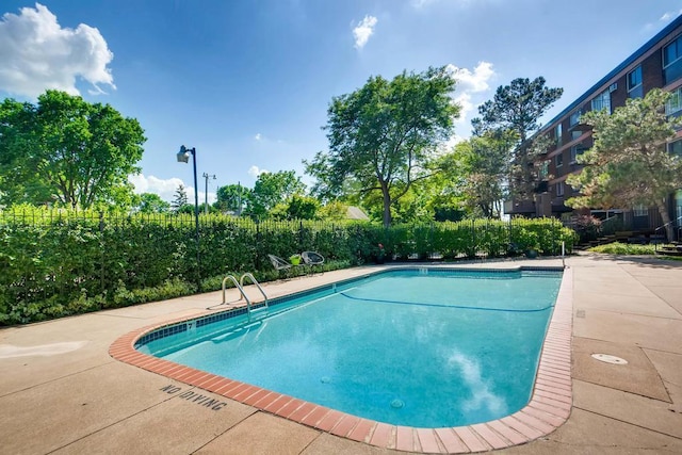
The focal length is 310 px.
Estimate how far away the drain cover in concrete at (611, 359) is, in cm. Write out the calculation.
Edges: (591, 355), (627, 362)
Real span ~ 40.2 cm
Span in pixels = sqrt((627 - 591)**2 + (362 - 355)**2) = 37 px
Distance = focal length * real span / span in pixels = 310 * 40.2 / 37 = 336.8 cm
